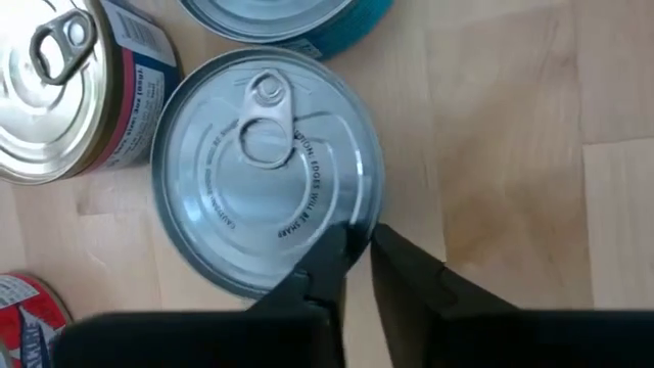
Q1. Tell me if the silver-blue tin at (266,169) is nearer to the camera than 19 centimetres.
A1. yes

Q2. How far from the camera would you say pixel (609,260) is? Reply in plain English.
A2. About 11.5 centimetres from the camera.

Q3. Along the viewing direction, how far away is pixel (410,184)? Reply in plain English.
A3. It's roughly 13.1 centimetres from the lens.

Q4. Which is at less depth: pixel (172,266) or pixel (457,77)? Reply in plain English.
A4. Pretty sure it's pixel (457,77).

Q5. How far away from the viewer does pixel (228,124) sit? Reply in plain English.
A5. It's 10.7 centimetres away.

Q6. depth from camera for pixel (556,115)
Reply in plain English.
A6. It's about 11.5 centimetres away.

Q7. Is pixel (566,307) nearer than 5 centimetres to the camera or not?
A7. no

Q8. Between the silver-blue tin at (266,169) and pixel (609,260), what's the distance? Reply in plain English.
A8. It's about 12.2 centimetres.

